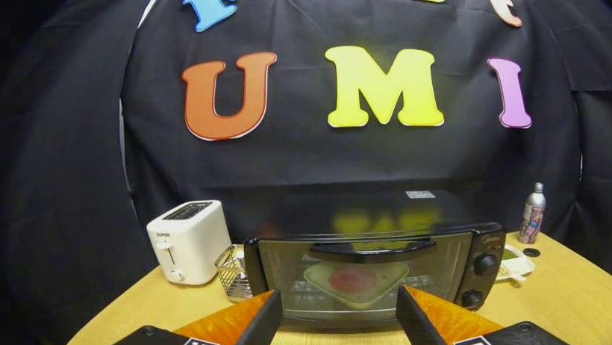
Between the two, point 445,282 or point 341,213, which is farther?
point 341,213

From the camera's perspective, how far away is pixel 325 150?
0.623 m

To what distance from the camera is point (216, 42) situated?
0.631m

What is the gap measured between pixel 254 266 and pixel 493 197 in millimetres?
717

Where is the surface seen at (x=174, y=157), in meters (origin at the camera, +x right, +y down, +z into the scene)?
(-0.424, -0.060, 0.681)

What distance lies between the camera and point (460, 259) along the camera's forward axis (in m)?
0.211

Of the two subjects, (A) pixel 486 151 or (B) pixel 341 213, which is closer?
(B) pixel 341 213

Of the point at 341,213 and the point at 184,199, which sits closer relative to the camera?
the point at 341,213

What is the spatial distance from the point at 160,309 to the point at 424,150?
0.756 metres

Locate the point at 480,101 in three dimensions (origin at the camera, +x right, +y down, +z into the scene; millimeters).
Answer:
(508, -258, 547)

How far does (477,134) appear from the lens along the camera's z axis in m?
0.557

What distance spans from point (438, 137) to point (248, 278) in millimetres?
599

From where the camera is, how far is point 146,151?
688mm

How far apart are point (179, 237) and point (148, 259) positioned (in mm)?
513

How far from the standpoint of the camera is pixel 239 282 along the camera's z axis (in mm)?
388

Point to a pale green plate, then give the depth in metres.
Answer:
(355, 281), 0.243 metres

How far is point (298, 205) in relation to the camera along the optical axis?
38.6cm

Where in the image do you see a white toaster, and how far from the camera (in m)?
(188, 240), 0.384 m

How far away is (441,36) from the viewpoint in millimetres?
558
